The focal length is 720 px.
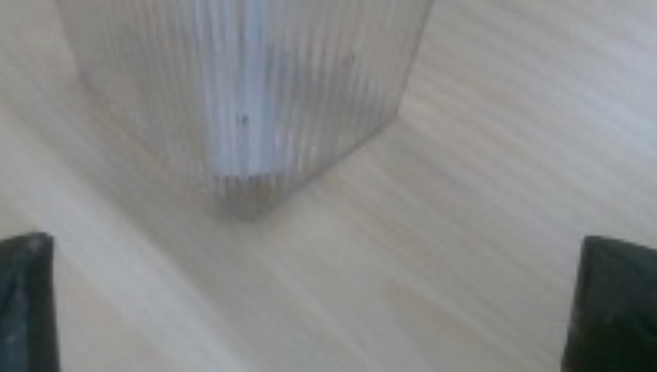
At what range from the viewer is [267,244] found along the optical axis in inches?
9.16

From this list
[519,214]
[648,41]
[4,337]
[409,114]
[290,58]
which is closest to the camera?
[4,337]

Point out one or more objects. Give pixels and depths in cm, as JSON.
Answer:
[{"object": "cup", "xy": [247, 11], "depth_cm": 16.5}]

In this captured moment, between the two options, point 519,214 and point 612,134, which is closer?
point 519,214

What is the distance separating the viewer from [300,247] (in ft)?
0.77

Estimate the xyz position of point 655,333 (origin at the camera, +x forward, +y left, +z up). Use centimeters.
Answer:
(8.5, -3.6, -1.7)

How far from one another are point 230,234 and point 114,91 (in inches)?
2.60

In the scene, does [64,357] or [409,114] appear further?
[409,114]

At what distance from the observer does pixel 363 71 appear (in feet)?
0.74

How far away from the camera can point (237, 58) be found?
0.18 m

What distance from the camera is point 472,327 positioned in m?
0.22

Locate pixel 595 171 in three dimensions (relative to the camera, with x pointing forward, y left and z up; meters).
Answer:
(0.267, -0.093, 0.005)

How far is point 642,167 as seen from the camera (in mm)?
270

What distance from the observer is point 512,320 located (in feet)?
0.74

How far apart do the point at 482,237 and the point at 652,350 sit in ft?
0.52

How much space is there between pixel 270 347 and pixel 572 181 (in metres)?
0.12

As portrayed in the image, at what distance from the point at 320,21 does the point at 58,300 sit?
0.374 feet

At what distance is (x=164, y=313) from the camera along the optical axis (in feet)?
0.70
